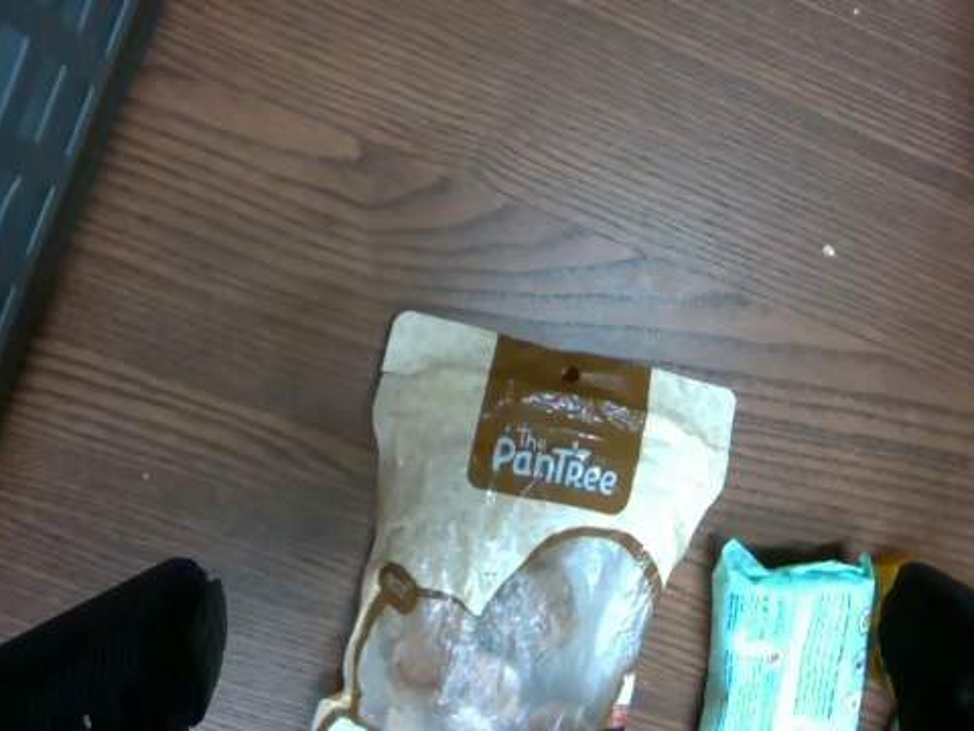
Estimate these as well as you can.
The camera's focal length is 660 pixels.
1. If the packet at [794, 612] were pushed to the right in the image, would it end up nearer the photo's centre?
no
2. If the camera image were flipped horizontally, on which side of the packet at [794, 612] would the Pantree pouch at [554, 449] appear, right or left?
right
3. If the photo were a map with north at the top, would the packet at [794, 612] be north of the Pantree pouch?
no
